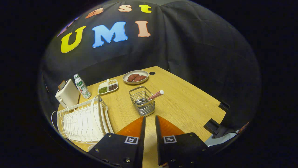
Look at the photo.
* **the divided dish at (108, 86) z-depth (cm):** 47.5
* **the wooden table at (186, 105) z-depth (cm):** 33.1
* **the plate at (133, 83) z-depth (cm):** 48.7
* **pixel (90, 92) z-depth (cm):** 44.7
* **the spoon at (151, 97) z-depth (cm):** 24.6
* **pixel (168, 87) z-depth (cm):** 46.6
